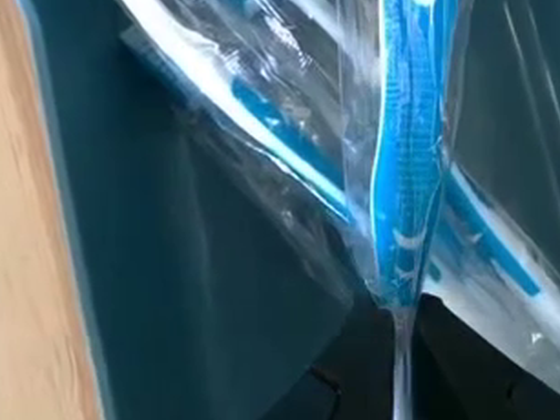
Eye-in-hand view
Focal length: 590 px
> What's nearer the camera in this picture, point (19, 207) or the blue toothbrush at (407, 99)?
The blue toothbrush at (407, 99).
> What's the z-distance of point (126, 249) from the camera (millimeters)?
138 millimeters.
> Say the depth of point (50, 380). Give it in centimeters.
17.4 centimeters.
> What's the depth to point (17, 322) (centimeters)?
17.7 centimeters.
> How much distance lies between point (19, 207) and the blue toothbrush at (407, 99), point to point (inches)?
5.1 inches.
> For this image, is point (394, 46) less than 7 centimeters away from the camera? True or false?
False.
